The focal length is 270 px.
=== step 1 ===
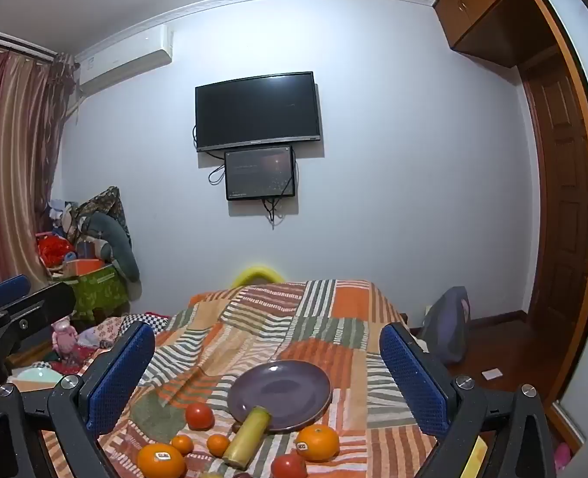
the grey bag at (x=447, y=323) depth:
1.3 m
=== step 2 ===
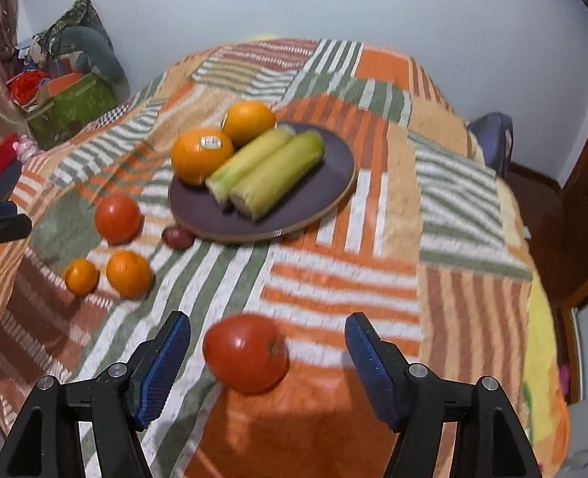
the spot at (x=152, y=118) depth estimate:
0.4 m
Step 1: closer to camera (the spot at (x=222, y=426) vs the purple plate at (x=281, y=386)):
The spot at (x=222, y=426)
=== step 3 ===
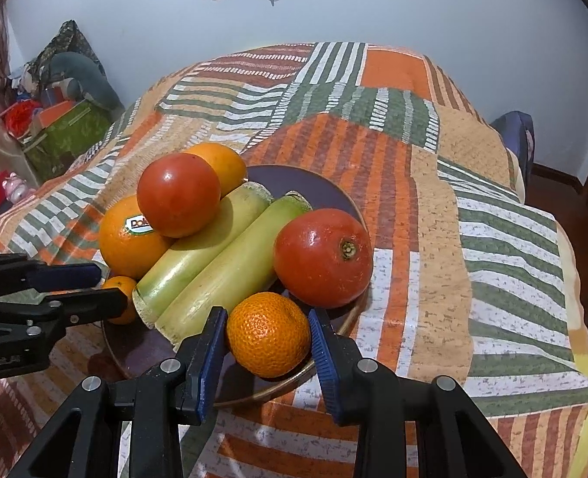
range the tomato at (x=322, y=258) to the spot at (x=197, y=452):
0.1 m
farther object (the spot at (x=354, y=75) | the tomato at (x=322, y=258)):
The spot at (x=354, y=75)
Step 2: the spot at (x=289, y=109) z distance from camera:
0.4 m
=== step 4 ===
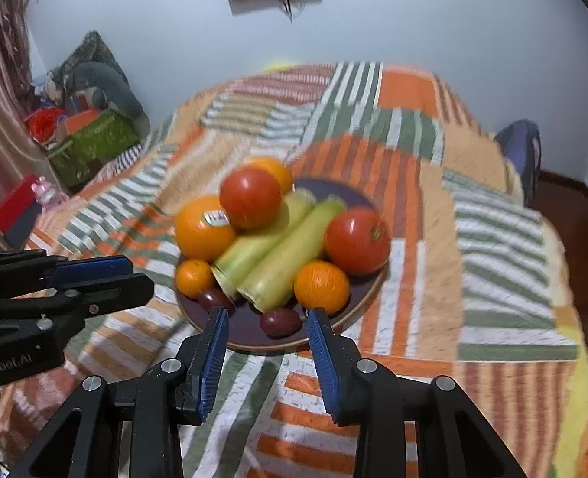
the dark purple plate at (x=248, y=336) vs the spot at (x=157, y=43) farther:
The spot at (x=157, y=43)
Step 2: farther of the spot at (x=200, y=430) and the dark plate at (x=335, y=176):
The dark plate at (x=335, y=176)
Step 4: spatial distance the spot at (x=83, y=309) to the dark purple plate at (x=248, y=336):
0.1 m
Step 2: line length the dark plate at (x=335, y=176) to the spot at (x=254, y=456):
0.2 m
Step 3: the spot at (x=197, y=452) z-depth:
0.1 m
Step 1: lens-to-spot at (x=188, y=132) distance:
1.5 m
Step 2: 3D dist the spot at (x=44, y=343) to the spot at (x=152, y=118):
0.4 m
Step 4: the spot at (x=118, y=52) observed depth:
1.0 m
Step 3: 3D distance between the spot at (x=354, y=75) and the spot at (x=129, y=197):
0.4 m
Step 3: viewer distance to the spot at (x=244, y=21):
0.9 m
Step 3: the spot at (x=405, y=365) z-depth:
0.1 m
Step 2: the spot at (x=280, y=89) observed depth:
0.4 m
